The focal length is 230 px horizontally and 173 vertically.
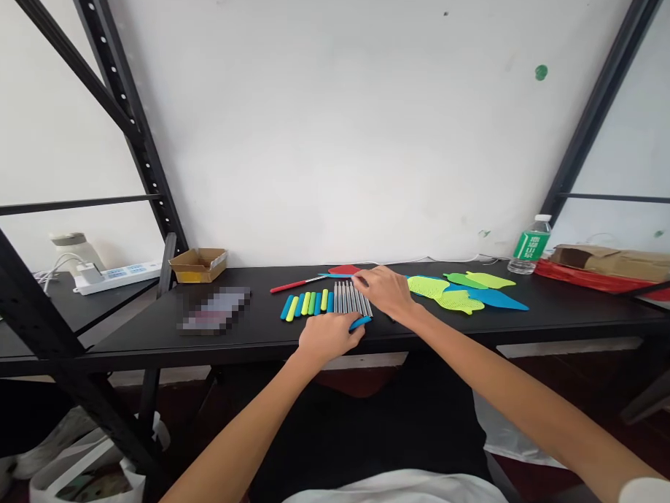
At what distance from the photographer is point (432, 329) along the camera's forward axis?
1.152ft

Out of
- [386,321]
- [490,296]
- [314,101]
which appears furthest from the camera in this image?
[314,101]

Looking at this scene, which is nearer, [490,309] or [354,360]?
[490,309]

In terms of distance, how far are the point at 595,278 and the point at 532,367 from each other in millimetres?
1006

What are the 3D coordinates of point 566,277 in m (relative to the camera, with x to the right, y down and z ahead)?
(0.640, 0.093, 0.628)

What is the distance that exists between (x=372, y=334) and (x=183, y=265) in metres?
0.50

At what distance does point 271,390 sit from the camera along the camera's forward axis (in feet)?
0.98

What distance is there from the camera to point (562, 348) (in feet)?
4.06

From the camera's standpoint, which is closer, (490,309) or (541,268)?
(490,309)

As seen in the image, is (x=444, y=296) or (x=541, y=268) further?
(x=541, y=268)

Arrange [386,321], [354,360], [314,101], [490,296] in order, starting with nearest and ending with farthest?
[386,321], [490,296], [314,101], [354,360]

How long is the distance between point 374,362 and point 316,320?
0.92 meters

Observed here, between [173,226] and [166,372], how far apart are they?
902 mm

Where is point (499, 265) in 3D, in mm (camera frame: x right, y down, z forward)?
(558, 63, 773)

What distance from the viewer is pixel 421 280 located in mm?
621

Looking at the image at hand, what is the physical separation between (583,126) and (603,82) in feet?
0.37

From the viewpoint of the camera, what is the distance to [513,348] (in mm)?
1273

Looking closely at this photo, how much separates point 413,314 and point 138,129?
78.4 centimetres

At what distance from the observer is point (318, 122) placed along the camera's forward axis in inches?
24.78

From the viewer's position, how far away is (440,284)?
1.939ft

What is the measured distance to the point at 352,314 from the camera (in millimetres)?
399

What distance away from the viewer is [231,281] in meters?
0.65

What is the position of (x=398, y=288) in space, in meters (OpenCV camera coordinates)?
(0.112, 0.086, 0.399)
